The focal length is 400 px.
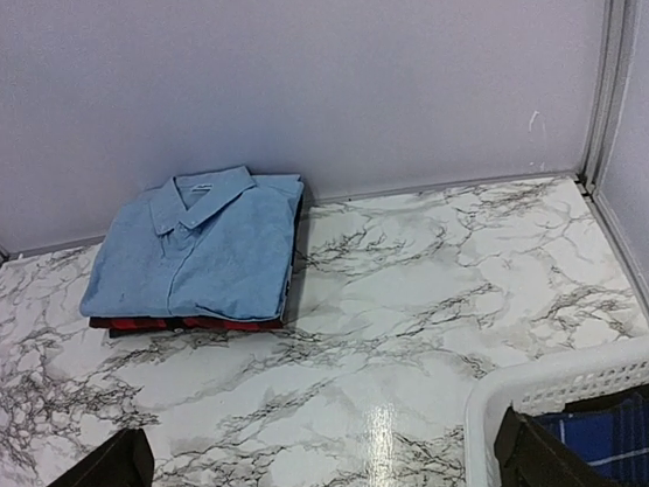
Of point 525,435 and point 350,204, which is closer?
point 525,435

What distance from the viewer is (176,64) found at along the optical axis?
0.451 metres

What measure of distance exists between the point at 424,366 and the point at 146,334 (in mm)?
349

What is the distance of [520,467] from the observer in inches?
3.10

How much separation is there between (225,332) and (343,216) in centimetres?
22.4

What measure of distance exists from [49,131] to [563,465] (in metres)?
0.693

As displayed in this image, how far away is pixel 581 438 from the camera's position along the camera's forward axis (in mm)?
238

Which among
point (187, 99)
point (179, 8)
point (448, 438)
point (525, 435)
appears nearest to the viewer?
point (525, 435)

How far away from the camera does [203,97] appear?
1.596 ft

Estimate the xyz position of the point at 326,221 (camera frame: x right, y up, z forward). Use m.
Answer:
(0.002, 0.031, 0.559)

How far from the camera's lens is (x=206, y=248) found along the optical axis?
44.7cm

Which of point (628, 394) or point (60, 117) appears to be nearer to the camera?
point (628, 394)

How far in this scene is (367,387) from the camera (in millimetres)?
382

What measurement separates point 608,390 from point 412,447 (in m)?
0.180

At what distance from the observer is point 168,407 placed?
405 mm

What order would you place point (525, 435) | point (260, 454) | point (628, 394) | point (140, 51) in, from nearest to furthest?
point (525, 435) → point (628, 394) → point (260, 454) → point (140, 51)

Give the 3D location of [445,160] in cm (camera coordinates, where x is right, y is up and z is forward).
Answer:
(17.2, 11.8, 54.9)

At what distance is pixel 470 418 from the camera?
0.242 m

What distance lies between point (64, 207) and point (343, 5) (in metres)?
0.582

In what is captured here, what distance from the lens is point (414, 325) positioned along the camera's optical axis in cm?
41.9

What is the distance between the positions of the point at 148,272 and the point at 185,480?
238mm

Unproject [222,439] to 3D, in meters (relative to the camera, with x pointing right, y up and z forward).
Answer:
(-0.104, -0.200, 0.369)

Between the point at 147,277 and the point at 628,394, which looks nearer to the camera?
the point at 628,394
